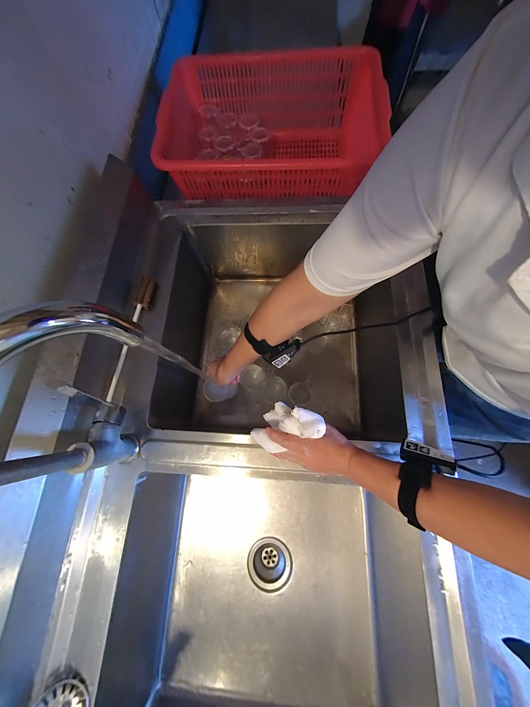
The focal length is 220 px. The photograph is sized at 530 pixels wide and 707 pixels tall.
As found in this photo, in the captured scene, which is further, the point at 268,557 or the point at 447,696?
the point at 268,557

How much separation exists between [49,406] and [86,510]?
0.686ft

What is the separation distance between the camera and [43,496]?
13.95 inches

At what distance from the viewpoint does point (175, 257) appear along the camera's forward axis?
56.1 cm

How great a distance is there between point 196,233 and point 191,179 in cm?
14.9

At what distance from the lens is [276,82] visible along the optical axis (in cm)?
72.6

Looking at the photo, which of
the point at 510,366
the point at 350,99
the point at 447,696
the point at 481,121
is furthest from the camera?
the point at 350,99

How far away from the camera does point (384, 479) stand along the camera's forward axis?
318 mm

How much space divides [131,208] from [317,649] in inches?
45.34

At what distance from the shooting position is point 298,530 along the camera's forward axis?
0.599 metres

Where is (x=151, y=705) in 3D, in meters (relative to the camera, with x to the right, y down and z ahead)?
(-0.243, 0.754, 0.482)

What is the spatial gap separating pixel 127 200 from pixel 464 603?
1.007 meters

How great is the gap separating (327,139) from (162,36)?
863 mm

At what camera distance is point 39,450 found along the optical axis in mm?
339

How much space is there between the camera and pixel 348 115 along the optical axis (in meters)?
0.763

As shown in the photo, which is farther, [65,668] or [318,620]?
[318,620]

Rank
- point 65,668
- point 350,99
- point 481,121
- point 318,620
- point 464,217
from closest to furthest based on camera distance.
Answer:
1. point 481,121
2. point 464,217
3. point 65,668
4. point 318,620
5. point 350,99

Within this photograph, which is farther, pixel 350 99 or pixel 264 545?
pixel 350 99

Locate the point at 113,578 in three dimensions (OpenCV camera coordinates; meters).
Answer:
(-0.257, 0.381, 0.382)

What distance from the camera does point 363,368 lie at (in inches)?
25.56

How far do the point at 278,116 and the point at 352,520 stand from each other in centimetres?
129.8

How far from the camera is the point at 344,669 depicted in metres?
0.515

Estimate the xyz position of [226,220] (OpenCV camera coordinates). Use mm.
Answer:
(-101, -345, 582)
